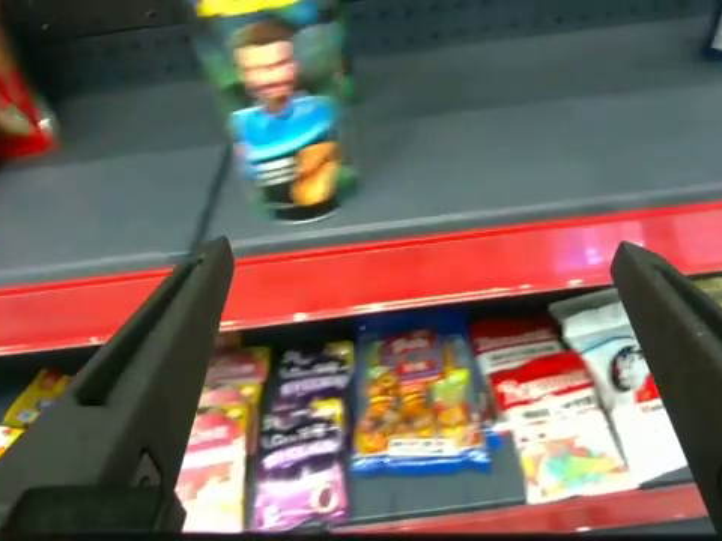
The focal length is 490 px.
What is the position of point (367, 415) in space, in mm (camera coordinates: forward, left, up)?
(617, -9, -183)

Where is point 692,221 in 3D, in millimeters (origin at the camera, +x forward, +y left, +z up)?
(263, -184, 27)

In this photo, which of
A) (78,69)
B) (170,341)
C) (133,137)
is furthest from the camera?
(78,69)

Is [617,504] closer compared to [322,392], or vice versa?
[617,504]

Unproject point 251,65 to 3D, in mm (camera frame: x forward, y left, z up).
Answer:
(237, 51, 97)

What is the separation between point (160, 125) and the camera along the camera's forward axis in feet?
1.424

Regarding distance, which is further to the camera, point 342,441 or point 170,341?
point 342,441

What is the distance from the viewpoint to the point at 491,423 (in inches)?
23.90

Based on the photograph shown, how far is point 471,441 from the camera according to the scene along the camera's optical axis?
0.577m

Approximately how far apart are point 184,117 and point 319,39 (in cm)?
23.9

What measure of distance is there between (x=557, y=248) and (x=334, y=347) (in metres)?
0.478

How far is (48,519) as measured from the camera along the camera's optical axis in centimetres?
6.2

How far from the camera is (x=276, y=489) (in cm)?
59.0

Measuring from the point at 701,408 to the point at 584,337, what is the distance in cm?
59.4

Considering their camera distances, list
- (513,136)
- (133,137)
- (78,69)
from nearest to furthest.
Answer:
(513,136) < (133,137) < (78,69)

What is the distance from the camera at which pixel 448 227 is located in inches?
10.88

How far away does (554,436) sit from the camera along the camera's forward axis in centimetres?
57.1

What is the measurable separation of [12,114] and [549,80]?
17.41 inches

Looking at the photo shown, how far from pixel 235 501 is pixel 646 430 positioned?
497 mm

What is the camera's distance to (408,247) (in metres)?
0.272

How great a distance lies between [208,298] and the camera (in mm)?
114

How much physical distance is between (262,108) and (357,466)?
46.0 centimetres

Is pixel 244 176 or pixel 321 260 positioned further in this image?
pixel 244 176
